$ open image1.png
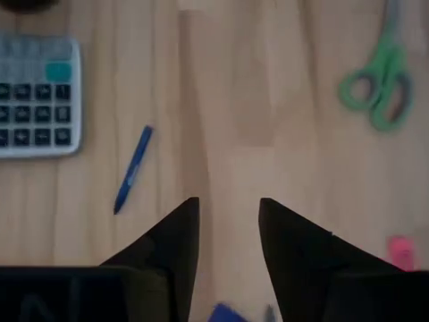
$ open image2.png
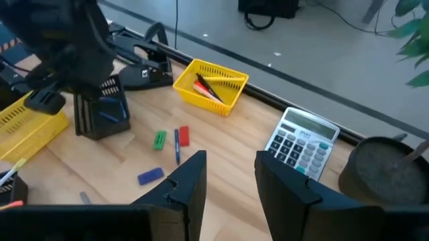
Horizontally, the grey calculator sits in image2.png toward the right.
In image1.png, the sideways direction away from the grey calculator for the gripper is right.
